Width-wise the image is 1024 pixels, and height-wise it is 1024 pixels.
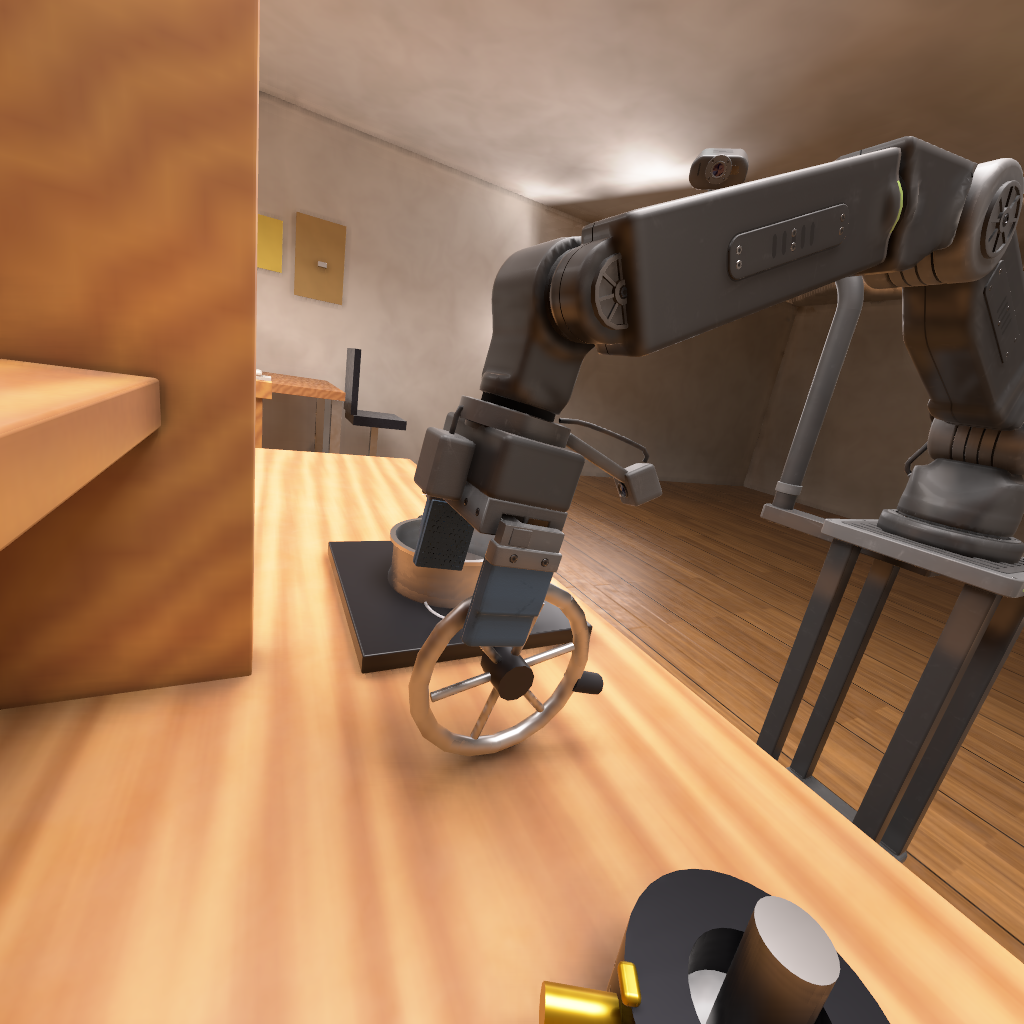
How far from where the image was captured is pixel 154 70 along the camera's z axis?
23.5 centimetres

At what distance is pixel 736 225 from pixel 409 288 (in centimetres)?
478.5

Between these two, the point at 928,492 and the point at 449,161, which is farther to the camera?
the point at 449,161

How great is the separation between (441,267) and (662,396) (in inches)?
134.23

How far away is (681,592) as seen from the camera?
2694 millimetres

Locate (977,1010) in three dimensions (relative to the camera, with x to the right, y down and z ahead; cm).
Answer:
(22.5, 24.1, 21.9)

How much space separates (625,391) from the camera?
5.97m

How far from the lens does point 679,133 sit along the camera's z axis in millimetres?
3146

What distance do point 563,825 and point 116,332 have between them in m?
0.39

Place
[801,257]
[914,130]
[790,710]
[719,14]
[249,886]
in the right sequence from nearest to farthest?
[249,886] < [801,257] < [790,710] < [719,14] < [914,130]

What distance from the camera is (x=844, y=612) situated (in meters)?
2.81

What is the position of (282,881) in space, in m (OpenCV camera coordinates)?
(-0.113, 0.182, 0.224)

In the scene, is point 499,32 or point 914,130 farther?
point 914,130

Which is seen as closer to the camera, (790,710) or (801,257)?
(801,257)

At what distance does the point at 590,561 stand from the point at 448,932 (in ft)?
9.15

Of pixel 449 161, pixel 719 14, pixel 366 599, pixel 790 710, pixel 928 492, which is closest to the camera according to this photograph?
pixel 366 599

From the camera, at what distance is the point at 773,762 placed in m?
0.36

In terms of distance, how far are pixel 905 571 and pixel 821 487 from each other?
2926 millimetres

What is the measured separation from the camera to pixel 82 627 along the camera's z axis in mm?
297

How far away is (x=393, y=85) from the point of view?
10.348 feet

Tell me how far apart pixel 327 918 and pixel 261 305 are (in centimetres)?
469.7

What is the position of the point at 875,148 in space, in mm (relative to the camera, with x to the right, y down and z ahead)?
(226, -226, 282)

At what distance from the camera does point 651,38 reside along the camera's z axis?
237.8 centimetres
